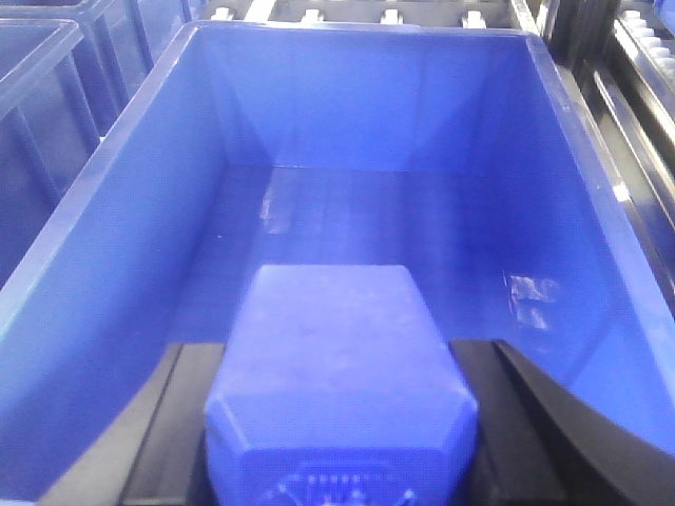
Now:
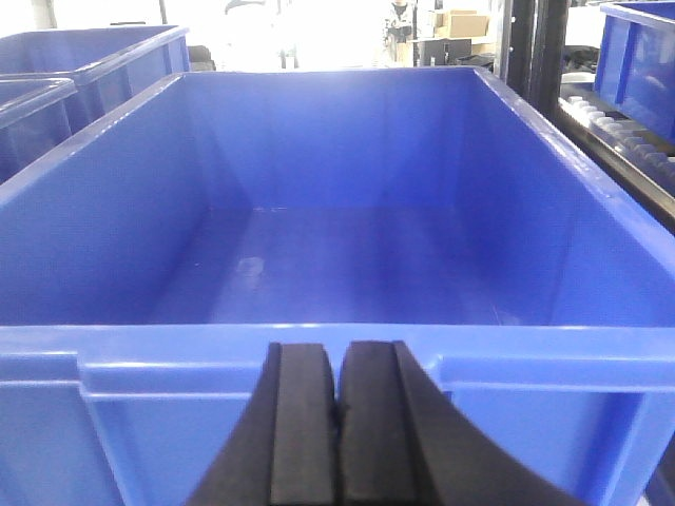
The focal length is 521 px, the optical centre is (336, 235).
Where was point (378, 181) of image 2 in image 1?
[406, 146]
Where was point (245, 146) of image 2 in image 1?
[267, 102]
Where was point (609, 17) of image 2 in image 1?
out of view
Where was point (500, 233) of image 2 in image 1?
[530, 248]
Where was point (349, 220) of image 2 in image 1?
[373, 189]
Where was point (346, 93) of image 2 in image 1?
[380, 54]
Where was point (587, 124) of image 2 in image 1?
[638, 60]
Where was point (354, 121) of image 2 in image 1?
[387, 84]
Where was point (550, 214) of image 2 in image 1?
[587, 281]
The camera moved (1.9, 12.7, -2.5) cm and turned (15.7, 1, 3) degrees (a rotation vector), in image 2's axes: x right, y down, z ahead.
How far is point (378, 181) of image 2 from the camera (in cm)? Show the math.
In image 1: (406, 146)
Lens distortion: small
With the camera's turn undone = (406, 146) rotated by (-15.7, -1, -3) degrees = (395, 287)
Disparity in y = 287 - 181 = 106 px
Pixels from centre = 287 - 235 = 52 px
Depth = (focal length · move down - pixels from centre · move ahead) / disparity = (521 · 12.7 - 52 · (-2.5)) / 106 = (6616.7 - (-130)) / 106 = 6746.7 / 106 = 63.6 cm
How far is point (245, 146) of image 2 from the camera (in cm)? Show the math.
In image 1: (267, 102)
Lens distortion: small
With the camera's turn undone = (267, 102) rotated by (-15.7, -1, -3) degrees = (257, 251)
Disparity in y = 251 - 146 = 105 px
Pixels from centre = 251 - 235 = 16 px
Depth = (focal length · move down - pixels from centre · move ahead) / disparity = (521 · 12.7 - 16 · (-2.5)) / 105 = (6616.7 - (-40)) / 105 = 6656.7 / 105 = 63.4 cm
